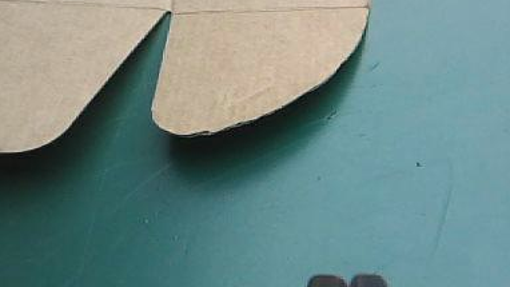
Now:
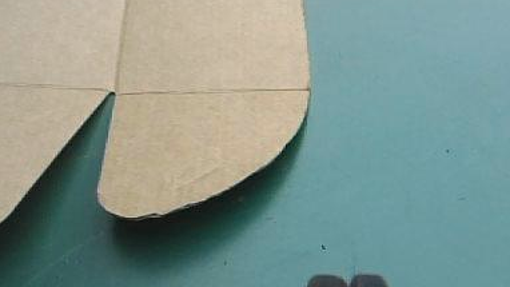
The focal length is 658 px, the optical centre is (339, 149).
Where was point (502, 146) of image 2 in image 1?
out of view
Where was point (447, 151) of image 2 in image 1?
out of view
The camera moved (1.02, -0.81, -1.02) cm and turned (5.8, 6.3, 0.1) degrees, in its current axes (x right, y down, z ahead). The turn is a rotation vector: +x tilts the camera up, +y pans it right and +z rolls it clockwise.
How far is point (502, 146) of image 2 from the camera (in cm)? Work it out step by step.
Match in image 1: out of view, so can't triangulate
Depth ≈ 32.6 cm
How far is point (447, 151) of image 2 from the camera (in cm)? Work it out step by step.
Match in image 1: out of view, so can't triangulate
Depth ≈ 32.2 cm
